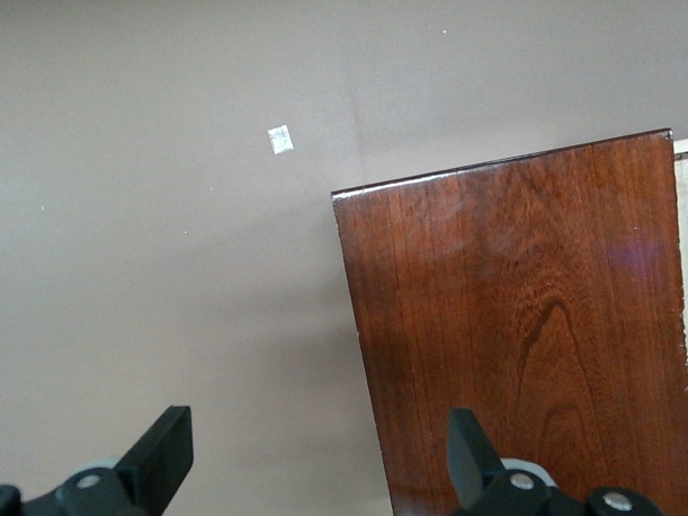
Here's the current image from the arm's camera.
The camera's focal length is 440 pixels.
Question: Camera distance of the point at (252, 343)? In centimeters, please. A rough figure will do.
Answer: I'd estimate 56 cm.

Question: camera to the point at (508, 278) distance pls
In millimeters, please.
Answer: About 336 mm from the camera.

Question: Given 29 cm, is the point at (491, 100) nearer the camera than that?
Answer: no

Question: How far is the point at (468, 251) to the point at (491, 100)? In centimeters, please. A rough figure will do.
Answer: Best guess: 27 cm.

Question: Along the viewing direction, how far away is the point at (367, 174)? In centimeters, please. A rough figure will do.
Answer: It's about 53 cm away.

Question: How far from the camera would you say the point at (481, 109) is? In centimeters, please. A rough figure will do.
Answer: Close to 52 cm.

